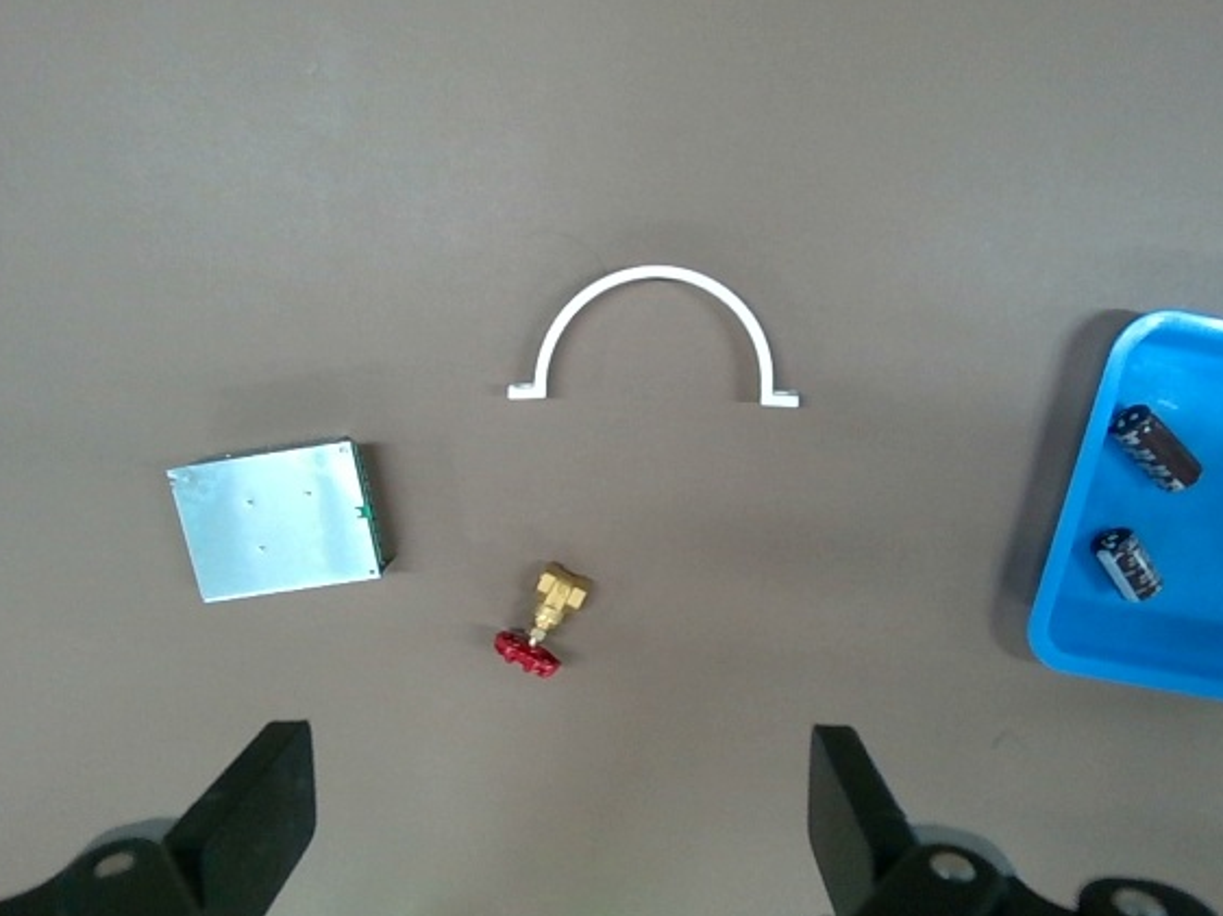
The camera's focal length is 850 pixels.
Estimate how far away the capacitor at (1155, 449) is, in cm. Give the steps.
Actual size ≈ 6.8 cm
Endpoints: (1122, 412), (1189, 487)
Size in the image = √((1189 - 1122)² + (487 - 412)²) = 101 px
Distance = focal length × actual size / size in the image = 850 × 6.8 / 101 = 57.2 cm
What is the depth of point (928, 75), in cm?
55.4
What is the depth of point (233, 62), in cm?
55.4
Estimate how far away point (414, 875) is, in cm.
68.1
